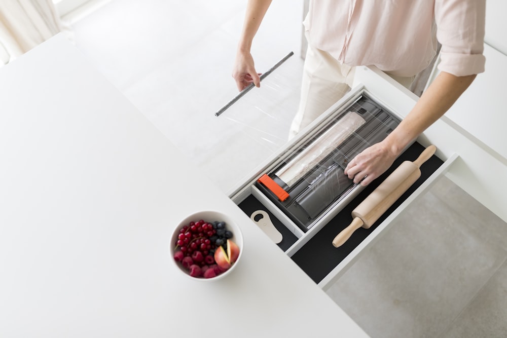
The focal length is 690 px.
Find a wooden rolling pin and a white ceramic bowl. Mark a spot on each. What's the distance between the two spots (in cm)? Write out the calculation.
Wooden rolling pin: at (384, 196), depth ≈ 177.8 cm
White ceramic bowl: at (210, 220), depth ≈ 160.8 cm
Gap in the image plane ≈ 44.3 cm
Depth gap = 177.8 − 160.8 = 17.0 cm
Distance = √(gap in the image plane² + depth gap²) = √(44.3² + 17.0²) = 47.4 cm
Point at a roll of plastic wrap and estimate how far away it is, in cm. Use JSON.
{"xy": [320, 148], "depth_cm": 188.9}
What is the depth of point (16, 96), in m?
1.845
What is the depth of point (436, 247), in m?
2.602
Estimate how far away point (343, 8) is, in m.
1.835
